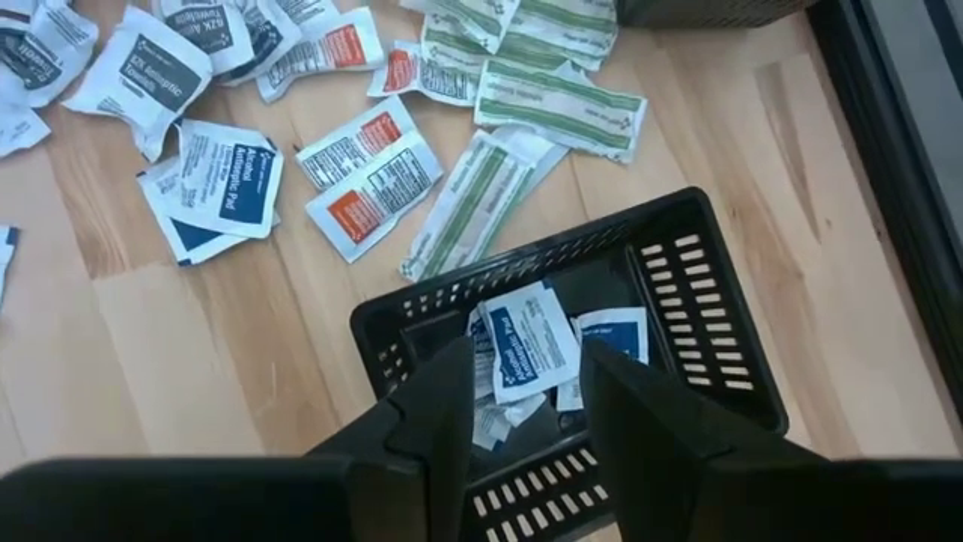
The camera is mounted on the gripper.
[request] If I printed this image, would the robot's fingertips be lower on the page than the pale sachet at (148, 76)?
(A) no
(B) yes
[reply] B
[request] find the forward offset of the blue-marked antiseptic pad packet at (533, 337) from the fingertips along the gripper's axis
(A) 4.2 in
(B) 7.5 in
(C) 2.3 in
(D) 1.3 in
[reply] A
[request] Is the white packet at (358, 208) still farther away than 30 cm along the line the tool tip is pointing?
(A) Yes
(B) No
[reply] B
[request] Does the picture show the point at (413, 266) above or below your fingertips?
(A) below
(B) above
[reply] B
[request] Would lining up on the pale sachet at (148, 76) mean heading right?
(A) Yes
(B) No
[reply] B
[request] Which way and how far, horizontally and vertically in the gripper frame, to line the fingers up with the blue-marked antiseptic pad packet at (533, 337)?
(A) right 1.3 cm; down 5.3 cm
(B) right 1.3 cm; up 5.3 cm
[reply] A
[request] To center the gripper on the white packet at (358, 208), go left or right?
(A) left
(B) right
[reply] A
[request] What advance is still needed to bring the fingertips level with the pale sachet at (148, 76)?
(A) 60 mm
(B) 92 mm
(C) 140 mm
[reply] C
